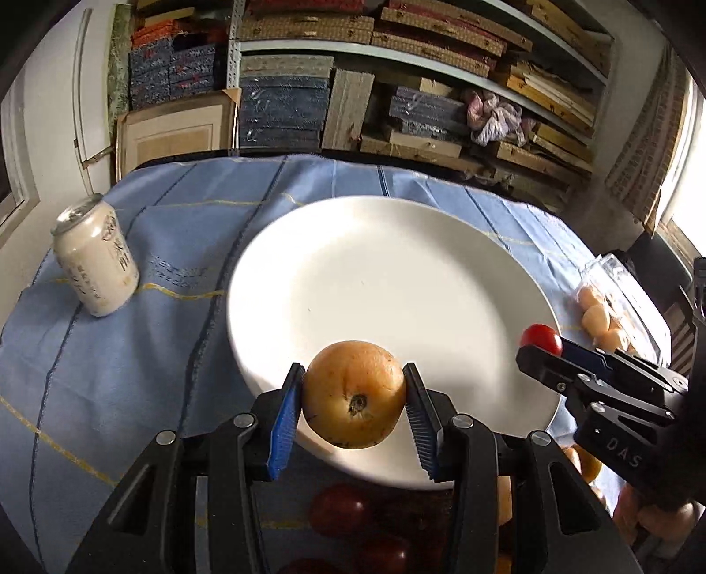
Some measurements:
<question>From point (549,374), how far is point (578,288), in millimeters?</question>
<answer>255 mm</answer>
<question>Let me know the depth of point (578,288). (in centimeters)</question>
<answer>27.6 cm</answer>
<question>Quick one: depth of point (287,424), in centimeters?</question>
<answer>8.2 cm</answer>
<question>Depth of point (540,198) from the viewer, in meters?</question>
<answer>1.164 m</answer>
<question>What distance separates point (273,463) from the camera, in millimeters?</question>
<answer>61 mm</answer>
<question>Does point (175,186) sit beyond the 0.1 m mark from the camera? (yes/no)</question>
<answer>yes</answer>
